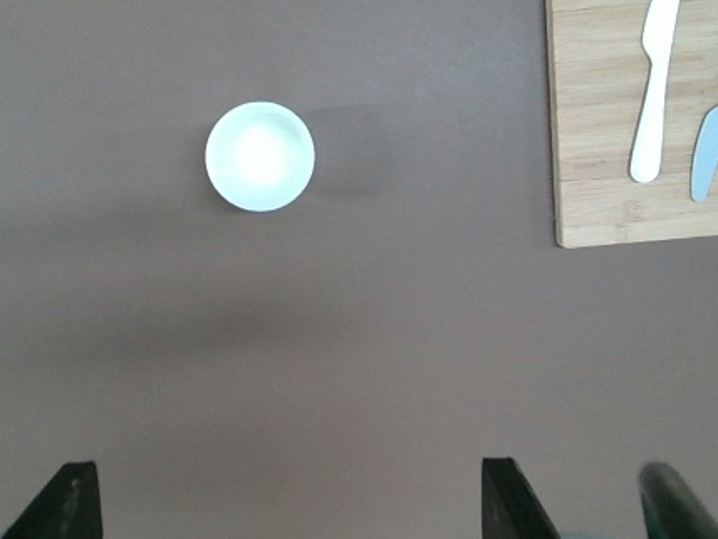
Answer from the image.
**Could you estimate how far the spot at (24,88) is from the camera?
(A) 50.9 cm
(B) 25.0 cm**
A

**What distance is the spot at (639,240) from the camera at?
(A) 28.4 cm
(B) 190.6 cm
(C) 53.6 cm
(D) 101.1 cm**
C

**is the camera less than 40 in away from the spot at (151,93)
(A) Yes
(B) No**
A

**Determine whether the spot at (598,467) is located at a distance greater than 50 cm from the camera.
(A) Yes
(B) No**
A

